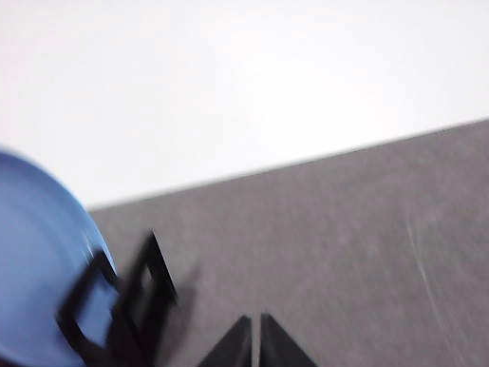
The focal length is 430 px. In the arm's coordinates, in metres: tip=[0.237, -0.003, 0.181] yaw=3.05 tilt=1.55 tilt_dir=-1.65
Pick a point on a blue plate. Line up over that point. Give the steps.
Blue plate: at (9, 257)
Spot straight below the gripper: below the picture
Offset right in the picture ≈ -0.226 m
Offset up in the picture ≈ 0.226 m
Picture right, in the arm's axes = (cos(yaw), sin(yaw)) = (cos(3.05), sin(3.05)) = (-0.996, 0.091)
Picture up, in the arm's axes = (-sin(yaw), cos(yaw)) = (-0.091, -0.996)
Move = offset right * picture right + offset up * picture up = -0.226 * (-0.996, 0.091) + 0.226 * (-0.091, -0.996) = (0.205, -0.246) m
Target = tip + move = (0.237, -0.003) + (0.205, -0.246) = (0.442, -0.249) m
Distance to move = sqrt(0.205^2 + (-0.246)^2) = 0.320 m
Lined up to begin with (within 0.02 m)? 0.320 >= 0.02, so no
